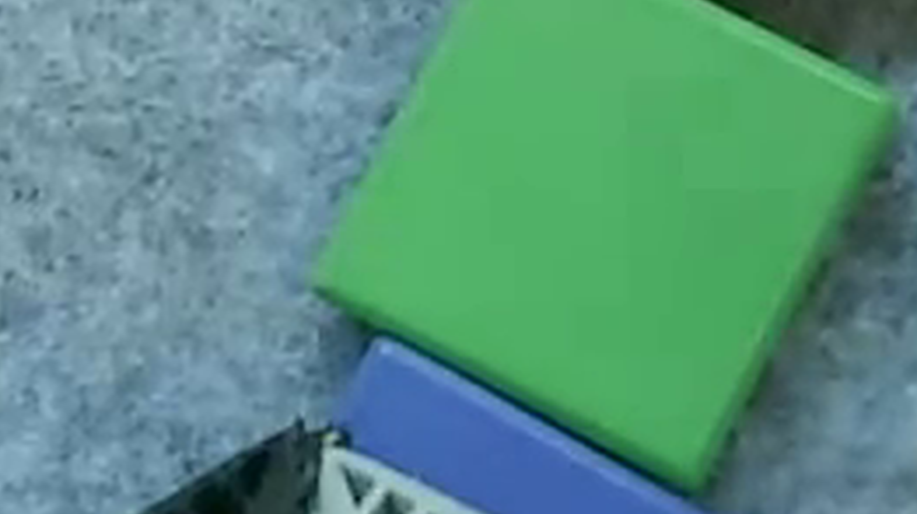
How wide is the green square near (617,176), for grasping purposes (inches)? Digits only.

1.4

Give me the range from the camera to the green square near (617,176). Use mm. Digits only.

125

